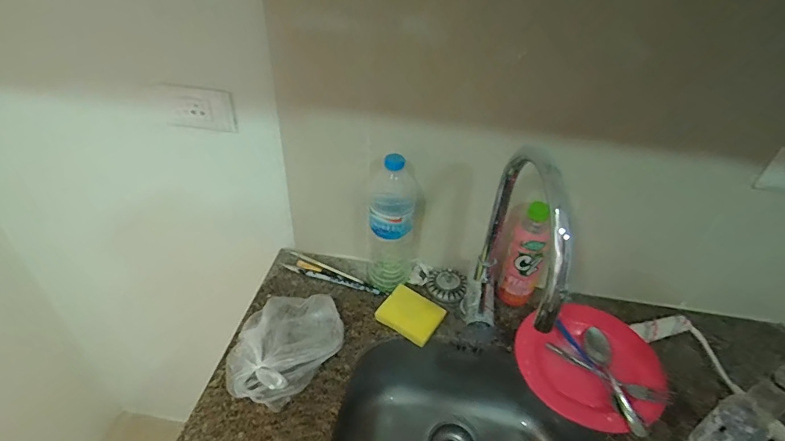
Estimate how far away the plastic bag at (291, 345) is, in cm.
69.7
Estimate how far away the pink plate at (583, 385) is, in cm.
68.5
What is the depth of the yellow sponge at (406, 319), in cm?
75.0
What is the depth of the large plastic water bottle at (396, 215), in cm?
76.0
